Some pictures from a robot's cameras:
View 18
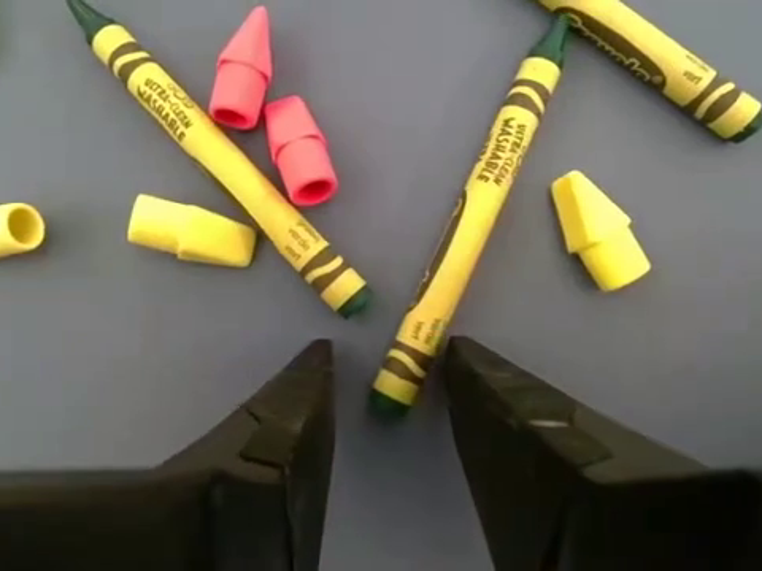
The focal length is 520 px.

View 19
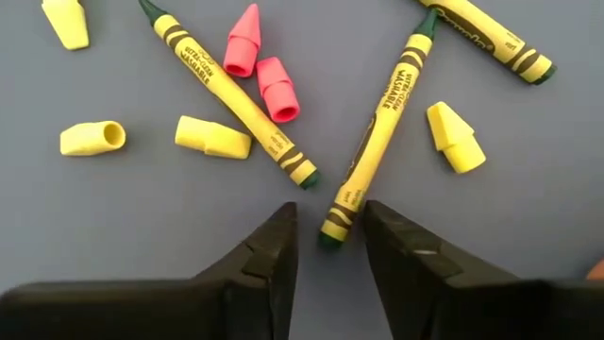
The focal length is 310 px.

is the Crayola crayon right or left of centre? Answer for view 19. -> Right
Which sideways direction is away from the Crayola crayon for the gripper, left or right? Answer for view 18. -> Left
